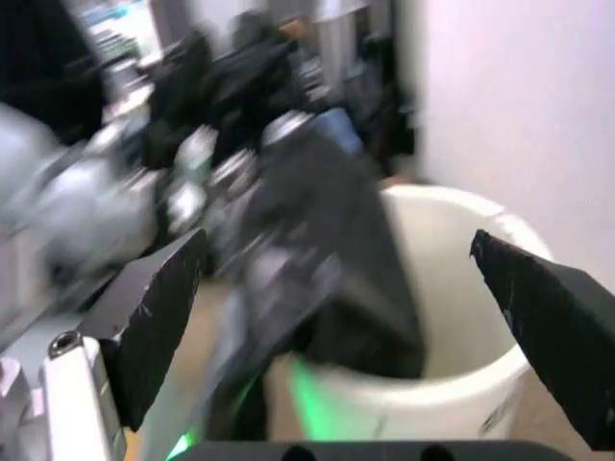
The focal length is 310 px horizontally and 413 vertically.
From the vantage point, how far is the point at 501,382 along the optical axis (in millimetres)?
195

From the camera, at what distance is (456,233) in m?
0.33

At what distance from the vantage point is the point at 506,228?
0.29m

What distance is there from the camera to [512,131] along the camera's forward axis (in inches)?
21.31

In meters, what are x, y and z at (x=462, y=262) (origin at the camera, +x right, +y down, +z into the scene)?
(0.165, 0.024, 0.324)

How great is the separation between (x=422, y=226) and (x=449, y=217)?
34 millimetres

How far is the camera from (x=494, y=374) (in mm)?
198

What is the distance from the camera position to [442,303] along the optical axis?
34.6 cm

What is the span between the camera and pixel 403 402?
18.7cm

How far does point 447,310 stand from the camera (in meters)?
0.34

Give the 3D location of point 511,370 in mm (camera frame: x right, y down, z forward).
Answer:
(133, 67, 199)

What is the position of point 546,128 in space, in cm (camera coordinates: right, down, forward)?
(37.9, -12.2, 48.5)

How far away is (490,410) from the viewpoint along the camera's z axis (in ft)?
0.66
